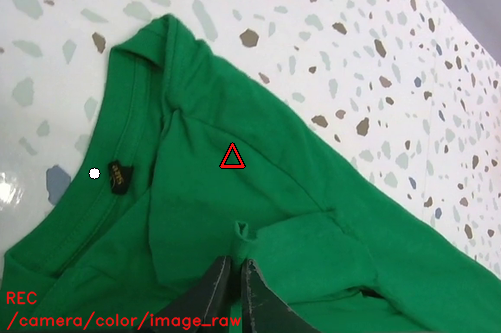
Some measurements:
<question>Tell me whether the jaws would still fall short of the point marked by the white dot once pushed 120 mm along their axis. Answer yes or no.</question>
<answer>no</answer>
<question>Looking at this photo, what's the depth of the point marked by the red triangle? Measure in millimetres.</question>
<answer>Around 229 mm.</answer>
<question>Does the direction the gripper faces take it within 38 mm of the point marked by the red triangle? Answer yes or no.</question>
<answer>yes</answer>
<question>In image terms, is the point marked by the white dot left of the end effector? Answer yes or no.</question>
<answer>yes</answer>
